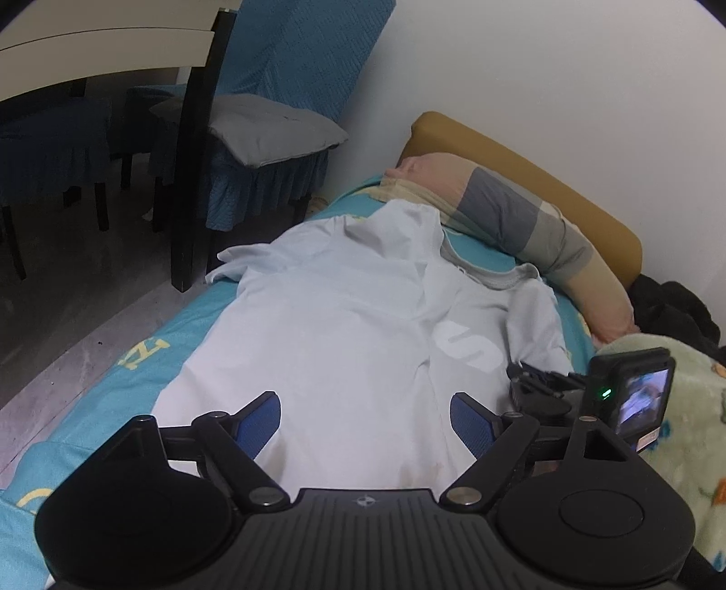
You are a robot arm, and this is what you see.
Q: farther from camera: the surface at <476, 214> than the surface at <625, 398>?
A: yes
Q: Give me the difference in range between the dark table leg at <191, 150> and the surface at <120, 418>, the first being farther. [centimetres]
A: ~38.3 cm
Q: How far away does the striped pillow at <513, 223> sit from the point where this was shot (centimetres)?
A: ~62.6 cm
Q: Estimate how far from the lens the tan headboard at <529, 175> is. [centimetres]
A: ~83.8 cm
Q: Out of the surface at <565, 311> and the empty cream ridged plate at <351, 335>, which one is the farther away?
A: not in the image
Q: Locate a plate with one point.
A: plate not visible
